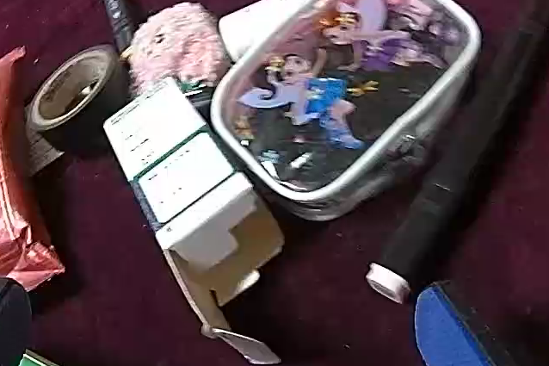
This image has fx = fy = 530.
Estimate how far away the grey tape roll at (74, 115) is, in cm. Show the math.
Physical size ≈ 5.4 cm
Opposite edges: (52, 144), (120, 58)
Size in pixels = √((120 − 52)² + (144 − 58)²) = 110 px
Distance from the camera = focal length × physical size / size in pixels = 530 × 5.4 / 110 = 26.0 cm
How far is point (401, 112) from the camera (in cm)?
16.4
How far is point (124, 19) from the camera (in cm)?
30.9
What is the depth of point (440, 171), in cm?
16.0
